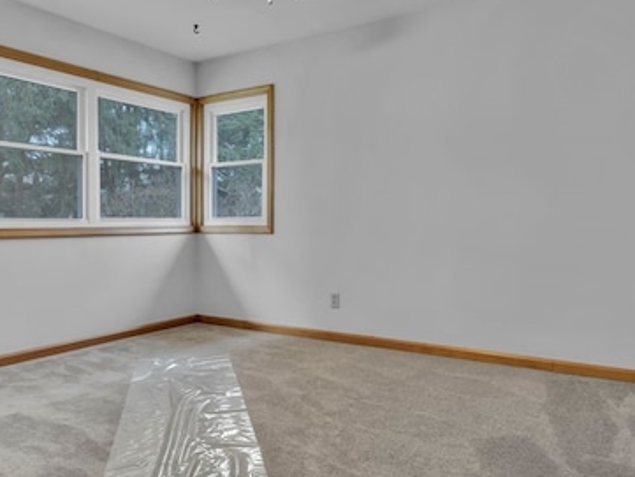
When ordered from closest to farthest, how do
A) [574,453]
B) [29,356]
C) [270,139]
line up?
[574,453] → [29,356] → [270,139]

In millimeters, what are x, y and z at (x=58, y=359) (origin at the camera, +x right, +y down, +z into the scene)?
(-1916, 897, 3797)

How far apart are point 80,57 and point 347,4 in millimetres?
2173

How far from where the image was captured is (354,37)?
14.2 ft

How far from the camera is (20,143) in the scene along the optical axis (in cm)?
380

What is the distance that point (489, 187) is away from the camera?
375 centimetres

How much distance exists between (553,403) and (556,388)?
1.01ft

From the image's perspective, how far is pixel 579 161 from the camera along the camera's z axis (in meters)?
3.43

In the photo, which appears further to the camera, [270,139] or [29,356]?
[270,139]

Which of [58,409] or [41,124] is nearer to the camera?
[58,409]

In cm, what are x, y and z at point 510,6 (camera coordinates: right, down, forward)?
(134, -161, 363)

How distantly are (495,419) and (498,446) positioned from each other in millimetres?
330

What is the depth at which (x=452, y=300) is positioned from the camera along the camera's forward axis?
3.90m

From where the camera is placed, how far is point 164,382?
3.20 metres

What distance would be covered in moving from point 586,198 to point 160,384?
2.95 metres

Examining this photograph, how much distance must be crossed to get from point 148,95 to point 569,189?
3.62 m

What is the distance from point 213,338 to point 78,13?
281cm

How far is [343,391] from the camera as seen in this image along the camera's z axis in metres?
3.11

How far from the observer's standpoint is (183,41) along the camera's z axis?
4600 millimetres

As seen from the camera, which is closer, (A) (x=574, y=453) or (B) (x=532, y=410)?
(A) (x=574, y=453)

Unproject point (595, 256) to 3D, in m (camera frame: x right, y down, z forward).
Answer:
(1.78, 0.11, 3.39)

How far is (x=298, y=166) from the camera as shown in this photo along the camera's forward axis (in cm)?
465

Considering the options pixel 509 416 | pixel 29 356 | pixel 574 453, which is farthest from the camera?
pixel 29 356
